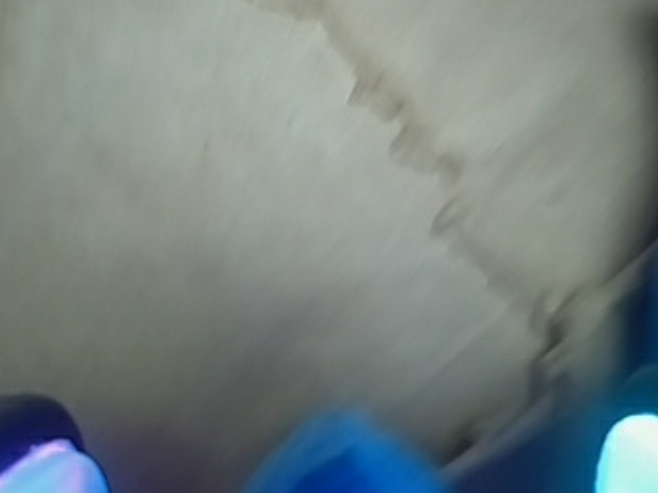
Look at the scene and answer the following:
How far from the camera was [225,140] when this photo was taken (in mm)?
97

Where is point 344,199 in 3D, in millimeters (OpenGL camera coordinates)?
(2, 7, -98)

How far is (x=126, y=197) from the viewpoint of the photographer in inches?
3.83

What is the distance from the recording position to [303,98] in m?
0.10

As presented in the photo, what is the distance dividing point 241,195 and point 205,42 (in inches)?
0.93

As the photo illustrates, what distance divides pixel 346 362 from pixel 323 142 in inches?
1.31

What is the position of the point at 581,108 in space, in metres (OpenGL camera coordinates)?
(0.038, 0.021, -0.098)

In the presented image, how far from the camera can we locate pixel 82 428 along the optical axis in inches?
3.90

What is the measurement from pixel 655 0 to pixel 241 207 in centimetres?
7.1

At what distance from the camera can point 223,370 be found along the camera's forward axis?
9.9 centimetres

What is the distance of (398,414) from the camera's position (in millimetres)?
100

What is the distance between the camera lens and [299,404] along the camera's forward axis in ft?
0.33

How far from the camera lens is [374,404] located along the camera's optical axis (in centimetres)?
10.0

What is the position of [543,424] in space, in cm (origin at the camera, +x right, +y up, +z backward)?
(3.2, -2.7, -9.9)

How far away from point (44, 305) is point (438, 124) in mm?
65

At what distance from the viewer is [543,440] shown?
99 mm

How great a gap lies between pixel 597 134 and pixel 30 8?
0.09 meters
